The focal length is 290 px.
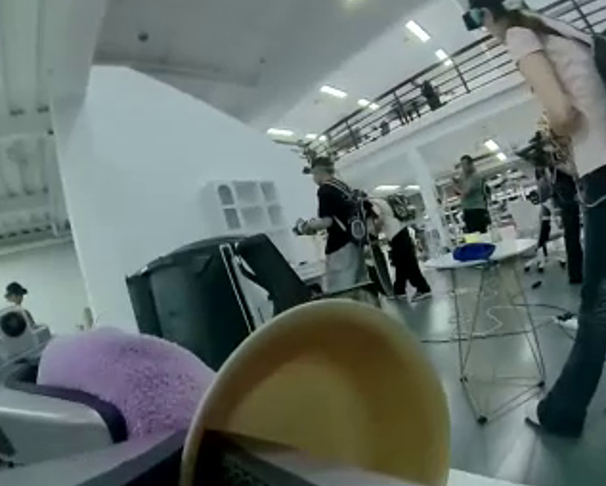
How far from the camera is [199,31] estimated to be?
4502mm

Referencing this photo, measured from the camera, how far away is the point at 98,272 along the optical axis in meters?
1.419

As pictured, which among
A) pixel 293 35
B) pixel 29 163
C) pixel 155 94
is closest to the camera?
pixel 29 163

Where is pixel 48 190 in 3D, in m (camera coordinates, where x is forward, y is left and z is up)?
(2.555, 2.901, 0.760)

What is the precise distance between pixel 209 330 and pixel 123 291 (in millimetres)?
634

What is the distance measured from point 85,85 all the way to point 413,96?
559.5 cm

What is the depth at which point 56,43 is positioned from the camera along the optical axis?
1.090 meters

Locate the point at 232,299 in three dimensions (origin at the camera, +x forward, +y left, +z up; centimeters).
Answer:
(151.8, 37.3, -30.3)

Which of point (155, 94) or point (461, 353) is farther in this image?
point (155, 94)

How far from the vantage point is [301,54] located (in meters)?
5.996

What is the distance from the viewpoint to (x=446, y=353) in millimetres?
1916

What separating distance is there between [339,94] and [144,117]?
5.727 m

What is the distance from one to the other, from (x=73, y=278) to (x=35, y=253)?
78.9 centimetres

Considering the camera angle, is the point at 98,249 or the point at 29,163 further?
the point at 29,163

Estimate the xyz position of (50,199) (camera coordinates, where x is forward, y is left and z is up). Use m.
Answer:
(2.609, 2.931, 0.649)

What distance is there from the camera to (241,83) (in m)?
6.402

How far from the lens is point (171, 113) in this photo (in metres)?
2.911

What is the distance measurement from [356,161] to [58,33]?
207.33 inches

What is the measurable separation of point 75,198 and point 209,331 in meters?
1.193

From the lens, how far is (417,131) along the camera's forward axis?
499.1cm

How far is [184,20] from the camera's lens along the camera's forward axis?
4104mm

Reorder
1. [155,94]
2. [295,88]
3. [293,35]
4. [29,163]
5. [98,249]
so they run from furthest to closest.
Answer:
[295,88]
[293,35]
[155,94]
[29,163]
[98,249]
